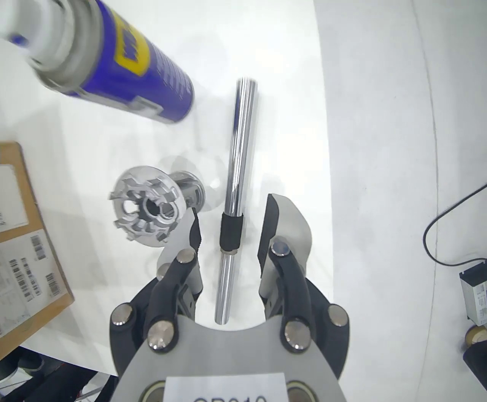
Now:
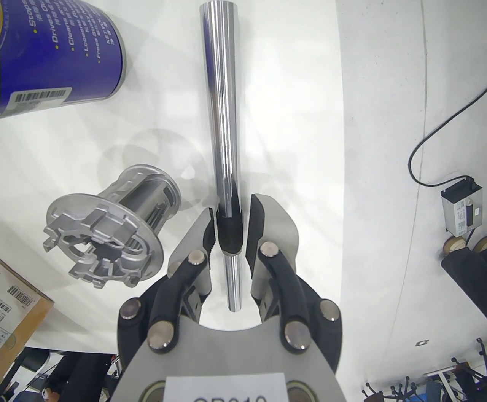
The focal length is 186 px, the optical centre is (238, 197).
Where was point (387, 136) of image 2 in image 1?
[400, 208]
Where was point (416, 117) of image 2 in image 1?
[428, 193]
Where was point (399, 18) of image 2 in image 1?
[409, 107]
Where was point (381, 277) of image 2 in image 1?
[396, 368]
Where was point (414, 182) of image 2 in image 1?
[431, 259]
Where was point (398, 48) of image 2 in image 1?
[407, 132]
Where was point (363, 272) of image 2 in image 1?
[375, 359]
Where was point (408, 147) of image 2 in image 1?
[422, 222]
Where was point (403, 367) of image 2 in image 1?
out of view
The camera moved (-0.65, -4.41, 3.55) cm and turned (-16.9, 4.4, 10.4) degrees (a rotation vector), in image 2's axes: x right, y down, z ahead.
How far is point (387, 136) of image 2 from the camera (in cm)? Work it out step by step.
Same point in image 1: (400, 208)
Lens distortion: too large to triangulate
Depth ≈ 63.9 cm
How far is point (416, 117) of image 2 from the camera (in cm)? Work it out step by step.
Same point in image 1: (428, 193)
Lens distortion: too large to triangulate
Depth ≈ 59.6 cm
